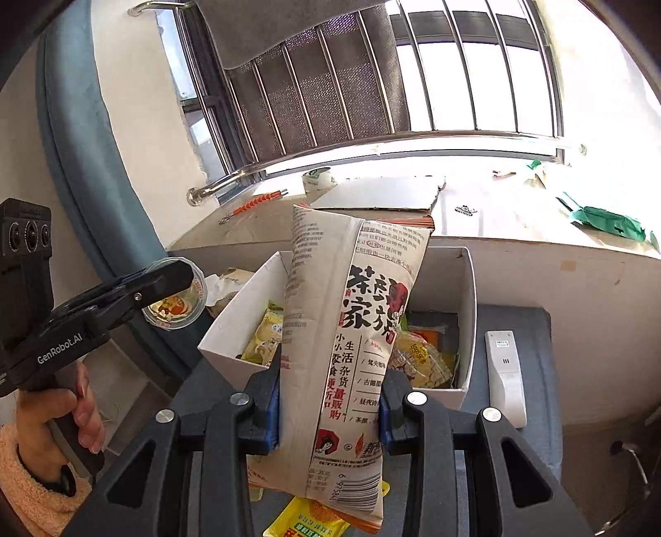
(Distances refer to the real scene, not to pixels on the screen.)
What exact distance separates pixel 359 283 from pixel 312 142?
0.803 meters

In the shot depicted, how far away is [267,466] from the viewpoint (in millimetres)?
80

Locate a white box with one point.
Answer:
(467, 289)

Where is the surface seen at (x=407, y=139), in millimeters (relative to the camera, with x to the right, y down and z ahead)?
(233, -414, 611)

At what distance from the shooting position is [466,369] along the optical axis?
0.602 ft

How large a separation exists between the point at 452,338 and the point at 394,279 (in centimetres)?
28.2

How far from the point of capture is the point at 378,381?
80mm

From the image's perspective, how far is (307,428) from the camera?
3.01 inches

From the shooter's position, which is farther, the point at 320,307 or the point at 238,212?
the point at 238,212

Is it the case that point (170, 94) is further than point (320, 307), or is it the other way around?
point (170, 94)

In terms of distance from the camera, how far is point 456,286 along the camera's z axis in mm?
329

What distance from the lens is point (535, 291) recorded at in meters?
0.299

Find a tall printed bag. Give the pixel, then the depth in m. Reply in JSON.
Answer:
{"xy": [351, 331], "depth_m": 0.086}

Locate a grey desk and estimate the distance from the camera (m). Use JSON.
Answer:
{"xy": [533, 331], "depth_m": 0.284}

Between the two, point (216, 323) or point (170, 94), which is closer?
point (216, 323)

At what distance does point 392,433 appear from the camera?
0.217ft

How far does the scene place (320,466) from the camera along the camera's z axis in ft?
0.246

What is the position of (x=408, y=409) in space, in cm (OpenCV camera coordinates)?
(2.7, 4.0, 7.2)

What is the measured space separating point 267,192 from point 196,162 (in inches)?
11.58

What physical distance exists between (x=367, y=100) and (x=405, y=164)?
0.228 metres
